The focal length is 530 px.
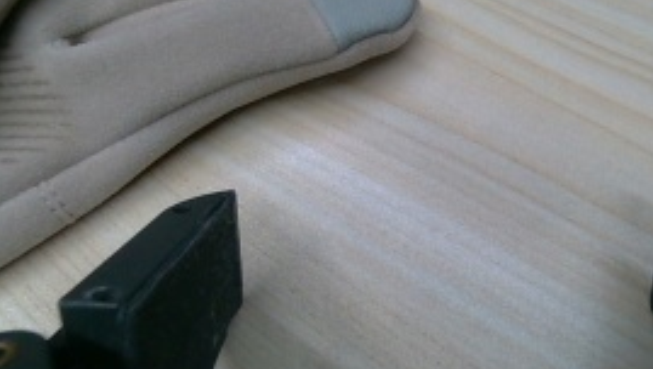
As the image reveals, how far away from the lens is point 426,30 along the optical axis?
5.34 inches

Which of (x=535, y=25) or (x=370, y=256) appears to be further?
(x=535, y=25)

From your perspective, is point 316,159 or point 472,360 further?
point 316,159

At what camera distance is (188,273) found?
7.2cm

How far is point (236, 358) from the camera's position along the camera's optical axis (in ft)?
0.335

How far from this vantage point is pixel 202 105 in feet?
0.383

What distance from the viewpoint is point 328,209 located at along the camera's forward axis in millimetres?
114

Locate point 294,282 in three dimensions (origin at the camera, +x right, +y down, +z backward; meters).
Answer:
(-0.006, 0.020, -0.108)

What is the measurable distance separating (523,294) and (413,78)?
58 millimetres

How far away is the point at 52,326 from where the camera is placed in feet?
0.356

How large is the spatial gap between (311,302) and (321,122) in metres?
0.043

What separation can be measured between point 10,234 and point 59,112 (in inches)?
1.01

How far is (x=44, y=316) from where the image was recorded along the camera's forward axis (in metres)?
0.111

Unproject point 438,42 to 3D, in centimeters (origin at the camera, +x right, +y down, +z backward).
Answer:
(2.9, -3.7, -13.3)

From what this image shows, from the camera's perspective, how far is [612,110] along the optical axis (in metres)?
0.118

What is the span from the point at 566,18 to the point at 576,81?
0.070 ft

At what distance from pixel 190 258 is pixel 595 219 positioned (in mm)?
81

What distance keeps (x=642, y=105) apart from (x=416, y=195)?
6.0 cm

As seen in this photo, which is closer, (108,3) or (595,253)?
(595,253)

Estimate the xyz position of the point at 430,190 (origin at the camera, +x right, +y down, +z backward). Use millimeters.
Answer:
(23, 1, -114)

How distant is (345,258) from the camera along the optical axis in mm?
109
